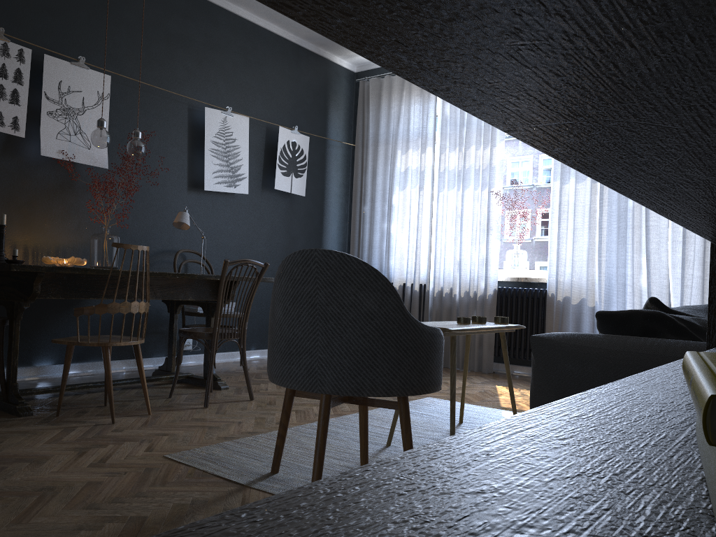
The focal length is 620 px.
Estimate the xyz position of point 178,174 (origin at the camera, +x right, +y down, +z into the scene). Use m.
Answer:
(-1.40, -0.81, 4.85)

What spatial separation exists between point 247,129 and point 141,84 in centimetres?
98

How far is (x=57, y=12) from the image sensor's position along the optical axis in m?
4.06

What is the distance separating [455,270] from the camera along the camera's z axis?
18.0 ft

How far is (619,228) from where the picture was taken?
465 cm

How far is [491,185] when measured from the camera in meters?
5.32

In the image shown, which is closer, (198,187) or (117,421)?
(117,421)

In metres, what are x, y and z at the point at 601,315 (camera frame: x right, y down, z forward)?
(0.70, 0.11, 1.78)

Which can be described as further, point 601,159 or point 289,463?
point 289,463

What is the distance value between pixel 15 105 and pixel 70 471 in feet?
8.53

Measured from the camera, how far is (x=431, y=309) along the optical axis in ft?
18.6

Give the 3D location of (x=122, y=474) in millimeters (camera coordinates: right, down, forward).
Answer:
(-826, 688, 2177)

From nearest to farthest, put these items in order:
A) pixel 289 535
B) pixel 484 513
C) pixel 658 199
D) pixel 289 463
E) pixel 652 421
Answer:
pixel 289 535
pixel 484 513
pixel 652 421
pixel 658 199
pixel 289 463

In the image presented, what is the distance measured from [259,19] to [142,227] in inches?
85.9

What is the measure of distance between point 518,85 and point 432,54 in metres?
0.06

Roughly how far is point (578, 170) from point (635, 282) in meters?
4.41

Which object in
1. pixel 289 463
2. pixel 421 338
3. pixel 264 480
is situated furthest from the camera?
pixel 289 463

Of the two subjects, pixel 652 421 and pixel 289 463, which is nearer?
pixel 652 421

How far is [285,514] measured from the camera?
0.24 metres

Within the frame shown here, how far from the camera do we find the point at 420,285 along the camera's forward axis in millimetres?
5782

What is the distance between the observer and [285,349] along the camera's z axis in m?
2.03

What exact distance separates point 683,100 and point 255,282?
3307mm

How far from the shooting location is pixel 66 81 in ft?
13.2
